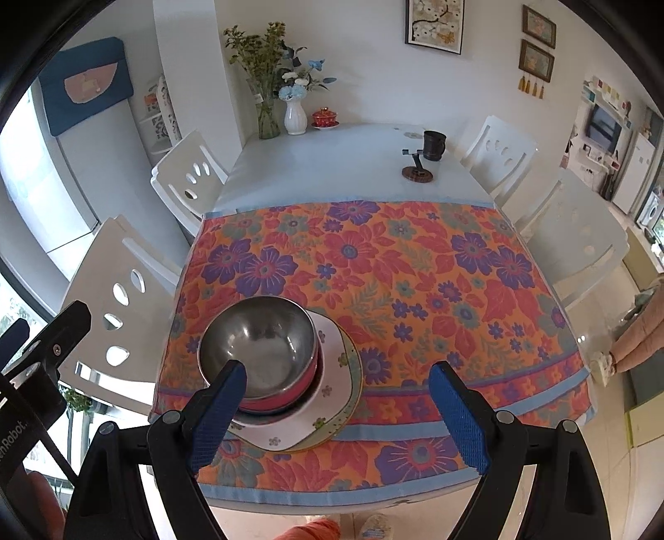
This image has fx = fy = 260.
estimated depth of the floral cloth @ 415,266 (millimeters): 441
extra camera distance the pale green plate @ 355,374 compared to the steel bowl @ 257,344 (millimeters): 44
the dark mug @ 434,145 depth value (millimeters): 677
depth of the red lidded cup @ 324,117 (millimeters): 865
